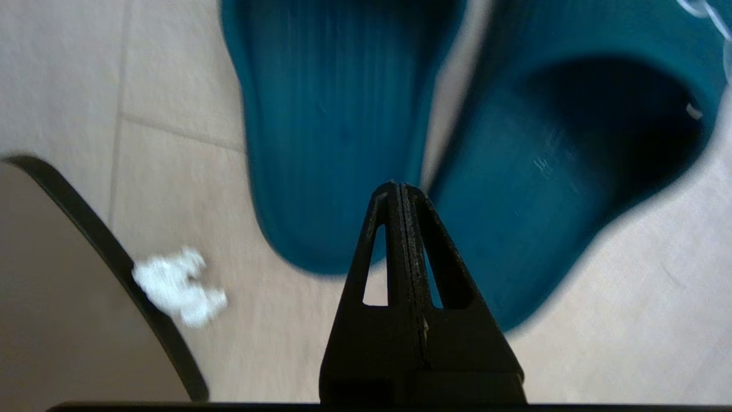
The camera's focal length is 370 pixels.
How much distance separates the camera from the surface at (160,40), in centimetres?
24.5 cm.
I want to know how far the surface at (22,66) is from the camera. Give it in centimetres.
25.1 cm.
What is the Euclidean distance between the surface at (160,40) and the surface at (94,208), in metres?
0.135 m.
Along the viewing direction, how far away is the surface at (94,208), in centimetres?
27.9 cm.
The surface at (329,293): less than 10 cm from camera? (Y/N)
N.
